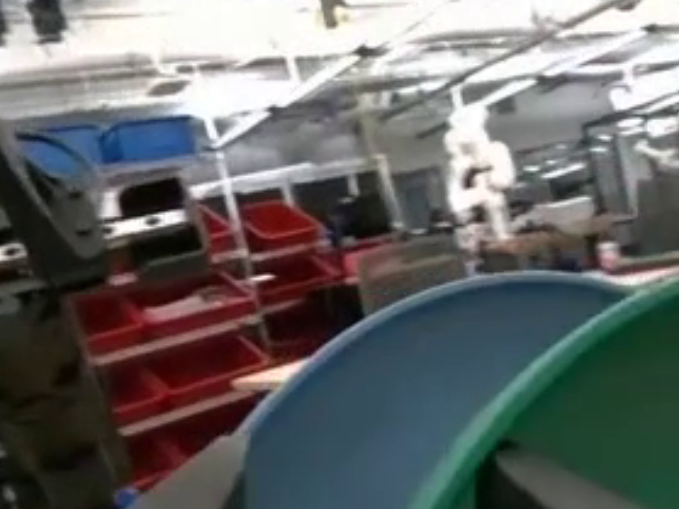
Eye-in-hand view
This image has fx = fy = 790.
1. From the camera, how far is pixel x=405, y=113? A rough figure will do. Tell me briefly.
Maybe 5.2 m.
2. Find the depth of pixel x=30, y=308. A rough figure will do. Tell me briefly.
0.3 m, roughly.
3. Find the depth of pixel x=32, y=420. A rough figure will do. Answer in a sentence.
The camera is 0.4 m from pixel x=32, y=420.
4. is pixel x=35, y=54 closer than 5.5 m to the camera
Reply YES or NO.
YES.
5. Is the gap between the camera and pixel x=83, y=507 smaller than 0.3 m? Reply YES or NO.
NO.
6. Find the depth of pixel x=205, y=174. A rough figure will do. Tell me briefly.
Approximately 4.0 m.
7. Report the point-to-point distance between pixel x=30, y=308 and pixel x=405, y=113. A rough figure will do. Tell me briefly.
Close to 5.0 m.
